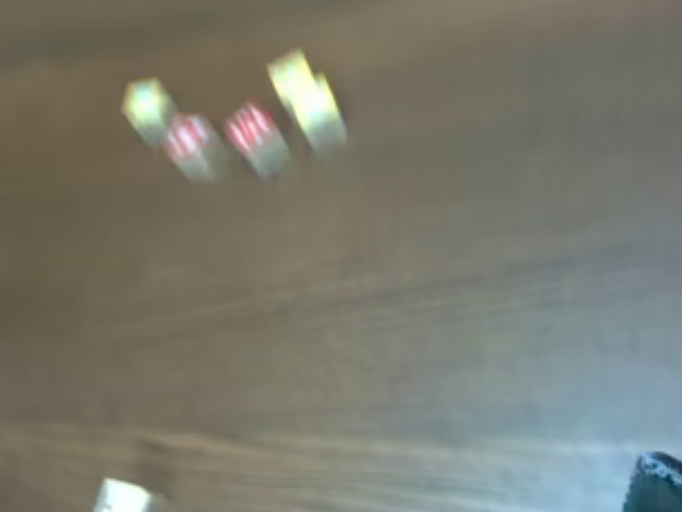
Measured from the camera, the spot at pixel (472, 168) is 0.50 m away.
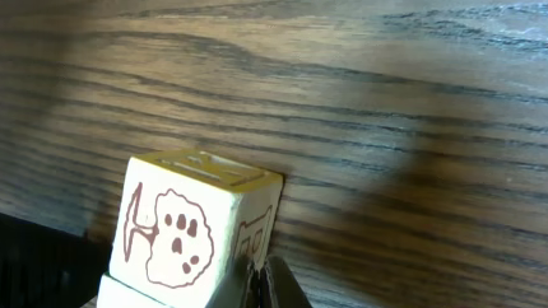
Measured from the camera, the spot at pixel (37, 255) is 0.11 m away.
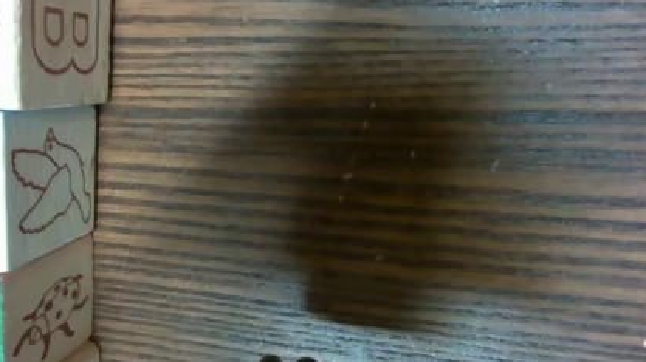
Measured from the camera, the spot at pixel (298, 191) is 0.11 m away.
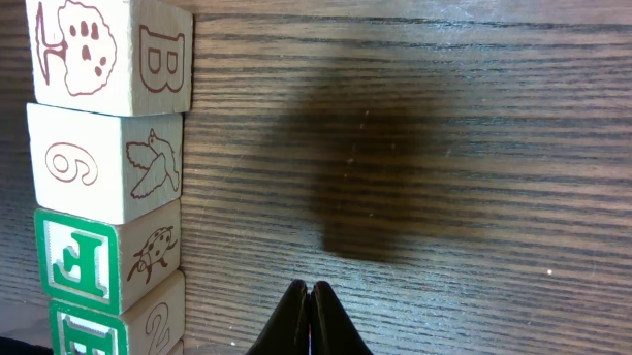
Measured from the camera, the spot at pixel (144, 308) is 0.11 m away.
